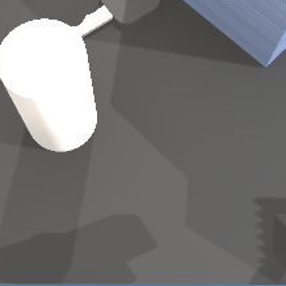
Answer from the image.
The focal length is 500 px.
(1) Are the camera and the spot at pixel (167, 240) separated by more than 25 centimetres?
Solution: No.
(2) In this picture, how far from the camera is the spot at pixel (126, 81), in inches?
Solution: Approx. 8.2 inches.
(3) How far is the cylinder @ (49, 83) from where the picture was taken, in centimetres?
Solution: Approx. 15.0 centimetres.
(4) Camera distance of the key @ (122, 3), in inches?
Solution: Approx. 8.6 inches.
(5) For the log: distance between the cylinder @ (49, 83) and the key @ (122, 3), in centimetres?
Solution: Approx. 8.2 centimetres.
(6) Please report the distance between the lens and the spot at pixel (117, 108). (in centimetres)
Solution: Approx. 20.4 centimetres.
